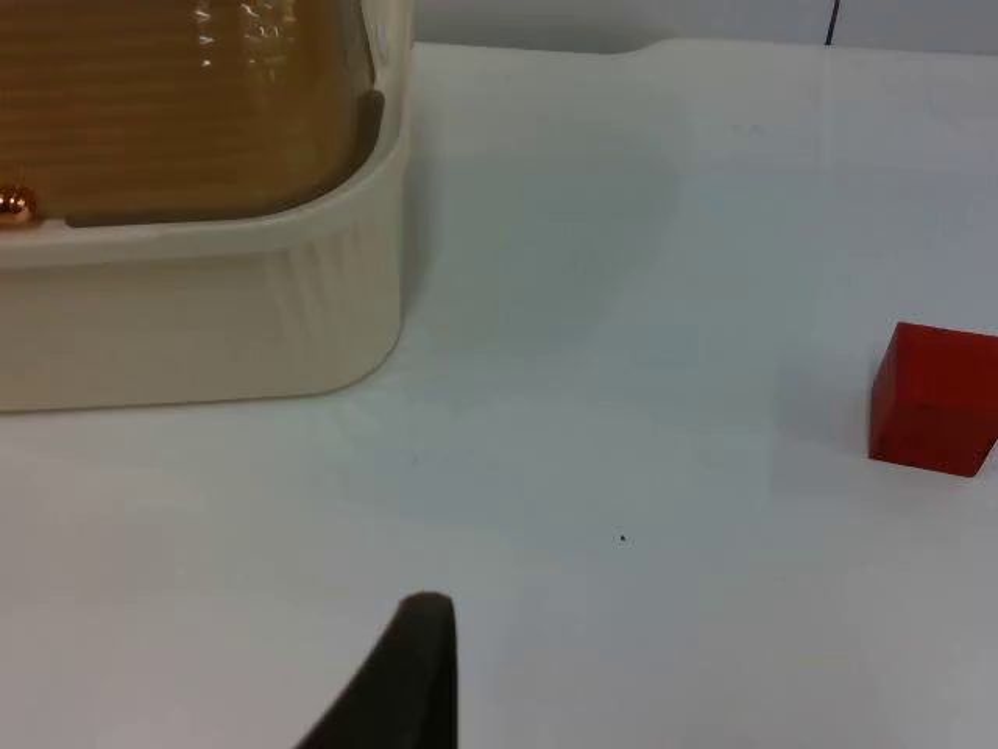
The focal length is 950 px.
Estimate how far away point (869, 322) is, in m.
0.526
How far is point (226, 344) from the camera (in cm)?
46.1
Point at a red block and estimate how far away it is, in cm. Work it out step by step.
Position in the image: (934, 400)
Endpoints: (926, 468), (946, 329)
Size in the image = √((946 - 926)² + (468 - 329)²) = 140 px
Real size ≈ 6.7 cm
Distance = focal length · real size / size in the image = 950 · 6.7 / 140 = 45.5 cm
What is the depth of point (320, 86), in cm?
40.6
